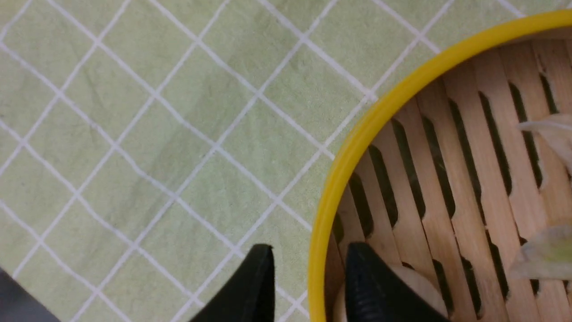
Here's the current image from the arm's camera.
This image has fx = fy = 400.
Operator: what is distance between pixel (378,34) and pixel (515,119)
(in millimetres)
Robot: 80
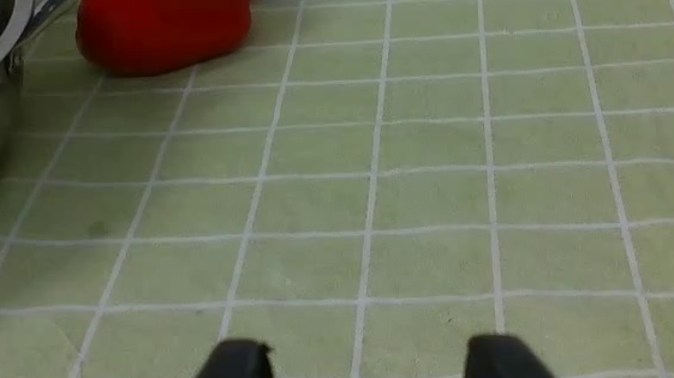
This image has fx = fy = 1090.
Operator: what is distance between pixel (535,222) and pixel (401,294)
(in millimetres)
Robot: 63
